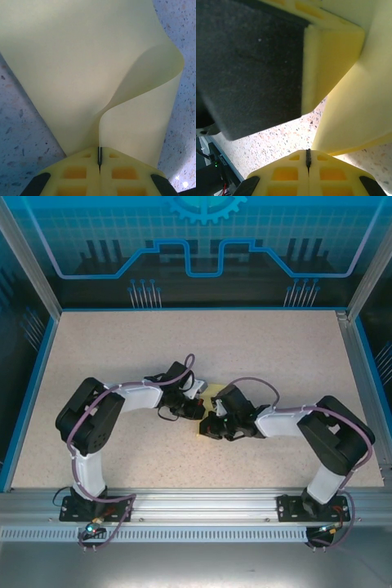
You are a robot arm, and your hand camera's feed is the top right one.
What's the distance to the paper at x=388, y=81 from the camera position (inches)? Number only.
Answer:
2.6
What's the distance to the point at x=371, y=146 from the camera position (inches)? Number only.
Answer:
3.1
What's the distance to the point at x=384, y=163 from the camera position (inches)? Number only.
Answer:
3.0
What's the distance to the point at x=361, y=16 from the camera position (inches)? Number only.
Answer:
2.7
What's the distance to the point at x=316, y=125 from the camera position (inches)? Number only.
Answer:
4.3
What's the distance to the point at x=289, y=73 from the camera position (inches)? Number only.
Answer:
1.8
